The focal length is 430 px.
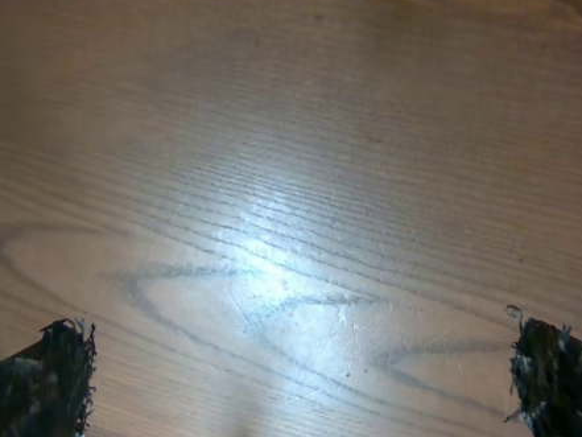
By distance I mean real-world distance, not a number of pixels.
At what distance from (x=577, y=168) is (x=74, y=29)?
1.022 feet

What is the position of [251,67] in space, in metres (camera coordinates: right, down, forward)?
(-0.024, -0.090, 0.253)

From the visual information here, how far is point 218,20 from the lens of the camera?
247 millimetres

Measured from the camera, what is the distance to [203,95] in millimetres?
262

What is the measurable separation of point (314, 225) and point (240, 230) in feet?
0.163

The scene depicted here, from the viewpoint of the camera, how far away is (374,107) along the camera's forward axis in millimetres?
248

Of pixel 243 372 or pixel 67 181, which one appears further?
pixel 243 372

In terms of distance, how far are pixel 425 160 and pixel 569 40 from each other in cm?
9.5

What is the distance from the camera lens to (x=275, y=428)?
13.15 inches

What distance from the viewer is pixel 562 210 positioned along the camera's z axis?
248 mm

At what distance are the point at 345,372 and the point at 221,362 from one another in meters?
0.092

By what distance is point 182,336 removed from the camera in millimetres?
321

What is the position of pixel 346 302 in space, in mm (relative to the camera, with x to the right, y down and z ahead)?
(37, 57, 290)

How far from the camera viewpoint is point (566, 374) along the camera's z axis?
7.4 centimetres

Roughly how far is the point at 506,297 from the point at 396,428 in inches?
5.01

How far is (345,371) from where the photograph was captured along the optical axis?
12.09 inches

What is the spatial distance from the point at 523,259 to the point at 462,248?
0.120 feet

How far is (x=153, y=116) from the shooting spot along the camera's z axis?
0.272 meters

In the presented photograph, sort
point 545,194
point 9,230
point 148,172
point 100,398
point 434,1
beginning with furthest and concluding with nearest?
point 100,398 → point 9,230 → point 148,172 → point 545,194 → point 434,1

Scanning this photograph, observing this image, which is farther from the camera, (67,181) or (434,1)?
(67,181)

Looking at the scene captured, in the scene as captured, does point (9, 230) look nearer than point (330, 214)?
No

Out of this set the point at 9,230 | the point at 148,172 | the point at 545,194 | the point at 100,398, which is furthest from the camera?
the point at 100,398

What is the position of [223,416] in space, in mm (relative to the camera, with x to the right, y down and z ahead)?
(-53, 155, 339)
